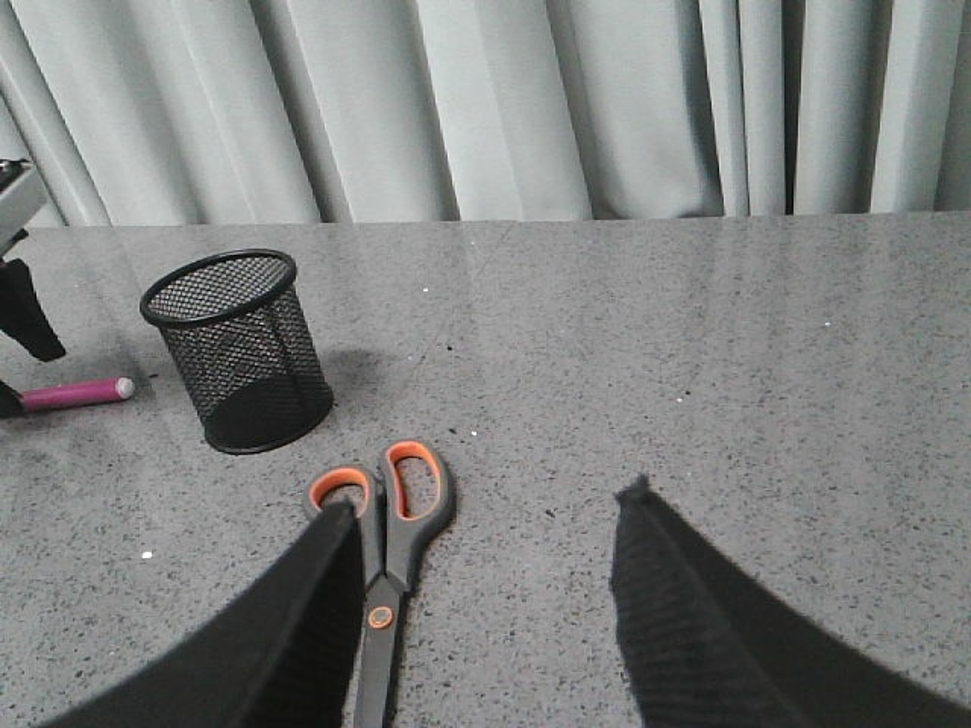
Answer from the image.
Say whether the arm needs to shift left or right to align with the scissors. left
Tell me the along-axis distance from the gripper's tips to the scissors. 20.7 cm
